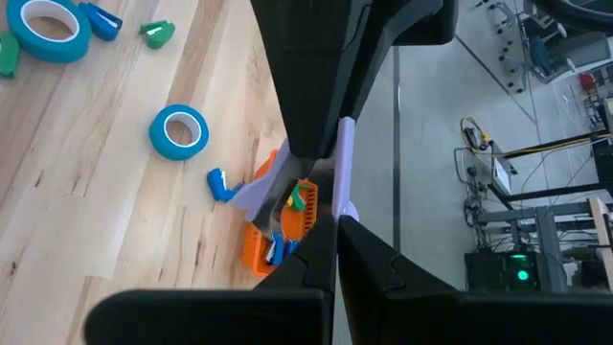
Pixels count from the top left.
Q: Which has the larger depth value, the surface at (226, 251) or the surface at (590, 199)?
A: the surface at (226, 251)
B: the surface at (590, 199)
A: B
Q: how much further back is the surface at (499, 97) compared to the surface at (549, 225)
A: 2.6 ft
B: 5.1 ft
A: B
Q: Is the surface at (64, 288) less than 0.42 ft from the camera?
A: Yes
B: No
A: B
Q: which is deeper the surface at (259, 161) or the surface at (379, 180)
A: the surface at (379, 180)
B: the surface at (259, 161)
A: A
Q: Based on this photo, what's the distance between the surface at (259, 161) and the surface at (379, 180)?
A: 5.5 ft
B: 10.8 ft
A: A
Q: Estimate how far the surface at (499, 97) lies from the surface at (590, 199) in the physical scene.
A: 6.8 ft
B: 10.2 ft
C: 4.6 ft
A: A
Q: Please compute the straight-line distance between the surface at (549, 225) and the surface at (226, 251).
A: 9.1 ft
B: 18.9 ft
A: A
